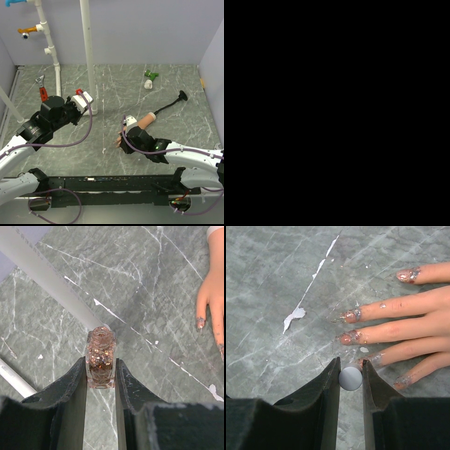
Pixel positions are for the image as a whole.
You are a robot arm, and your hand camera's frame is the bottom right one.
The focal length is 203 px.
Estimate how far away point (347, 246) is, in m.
0.20
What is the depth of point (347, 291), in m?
0.20
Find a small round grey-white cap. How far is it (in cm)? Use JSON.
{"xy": [350, 378], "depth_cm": 13.5}
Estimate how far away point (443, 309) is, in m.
0.16
